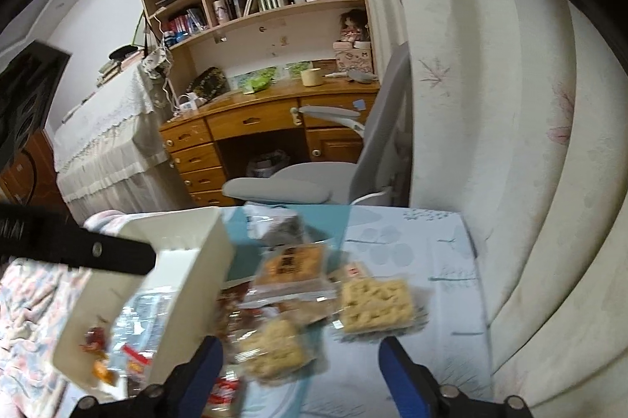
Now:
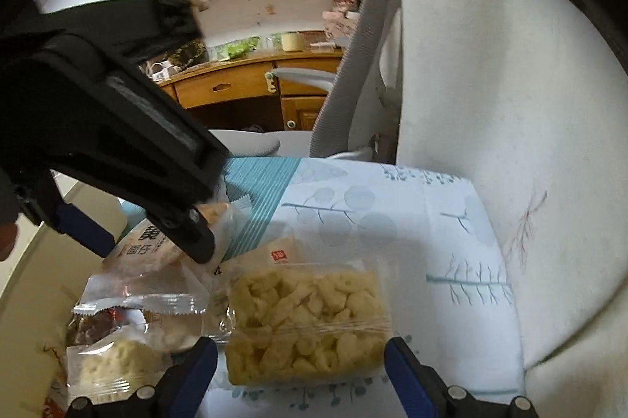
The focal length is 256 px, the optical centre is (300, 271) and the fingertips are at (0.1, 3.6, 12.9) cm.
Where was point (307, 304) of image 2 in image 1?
[375, 295]
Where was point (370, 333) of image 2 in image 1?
[404, 307]
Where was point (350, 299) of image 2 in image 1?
[394, 291]
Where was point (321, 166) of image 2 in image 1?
[365, 212]
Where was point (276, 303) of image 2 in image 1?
[362, 294]
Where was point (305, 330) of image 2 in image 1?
[375, 306]
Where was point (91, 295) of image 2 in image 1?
[256, 298]
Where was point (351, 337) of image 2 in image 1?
[396, 309]
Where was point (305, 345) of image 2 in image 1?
[376, 312]
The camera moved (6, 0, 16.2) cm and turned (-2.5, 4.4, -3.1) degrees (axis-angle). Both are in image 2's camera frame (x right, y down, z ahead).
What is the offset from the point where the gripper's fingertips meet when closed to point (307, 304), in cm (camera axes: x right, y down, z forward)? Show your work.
Same point in image 1: (375, 295)
Lens distortion: too large to triangulate
Estimated depth ~ 12.3 cm
Right of the camera = (x - centre x) * depth / focal length = (307 - 300) * 12.3 / 256 = 0.3 cm
Down from the camera = (y - centre y) * depth / focal length = (304 - 271) * 12.3 / 256 = 1.6 cm
From the fingertips = (right, down, depth) - fingertips = (0.3, 1.6, 12.3) - (0.1, 3.6, 12.9) = (0.2, -2.0, -0.6) cm
Between the fingers? no
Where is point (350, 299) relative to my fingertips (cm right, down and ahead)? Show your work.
Same point in image 1: (394, 291)
Lens distortion: too large to triangulate
Estimated depth ~ 12.4 cm
Right of the camera = (x - centre x) * depth / focal length = (350 - 300) * 12.4 / 256 = 2.4 cm
Down from the camera = (y - centre y) * depth / focal length = (299 - 271) * 12.4 / 256 = 1.4 cm
From the fingertips = (right, down, depth) - fingertips = (2.4, 1.4, 12.4) - (0.1, 3.6, 12.9) = (2.3, -2.2, -0.5) cm
Between the fingers? no
